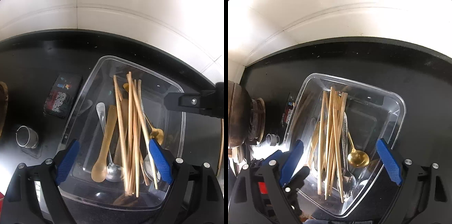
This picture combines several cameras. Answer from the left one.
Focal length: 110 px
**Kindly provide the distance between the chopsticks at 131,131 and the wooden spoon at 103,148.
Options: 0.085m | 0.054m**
0.054m

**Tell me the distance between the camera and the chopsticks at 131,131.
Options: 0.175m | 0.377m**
0.175m

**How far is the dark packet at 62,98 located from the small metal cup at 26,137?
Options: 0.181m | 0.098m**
0.098m

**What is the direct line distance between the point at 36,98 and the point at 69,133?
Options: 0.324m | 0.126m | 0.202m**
0.126m

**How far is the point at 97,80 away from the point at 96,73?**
0.015m

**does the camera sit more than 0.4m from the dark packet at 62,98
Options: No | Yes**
No

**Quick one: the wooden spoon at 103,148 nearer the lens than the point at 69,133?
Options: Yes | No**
No

